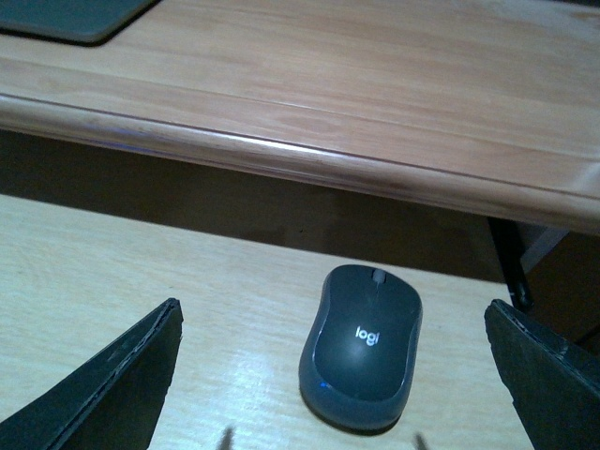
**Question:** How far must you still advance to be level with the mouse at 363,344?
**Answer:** 0.049 metres forward.

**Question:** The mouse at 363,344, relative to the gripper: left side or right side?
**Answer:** Should be right.

